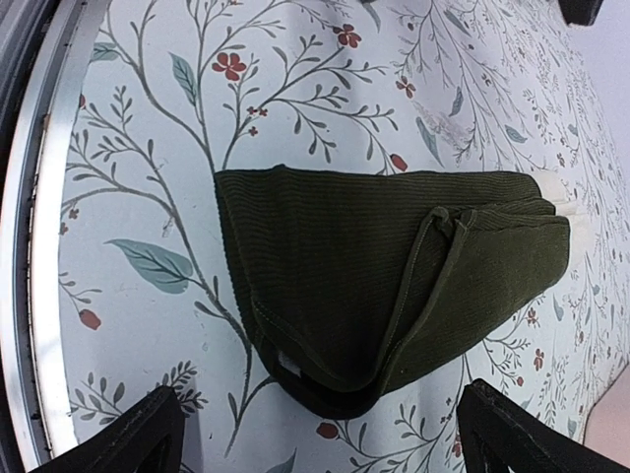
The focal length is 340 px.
(1) What translation, sideways and vertical only, points the jaws at the ribbed olive cloth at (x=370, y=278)?
Solution: 21 millimetres to the right / 13 millimetres up.
(2) What advance is still needed to bring the fingertips level with the ribbed olive cloth?
Solution: Around 53 millimetres.
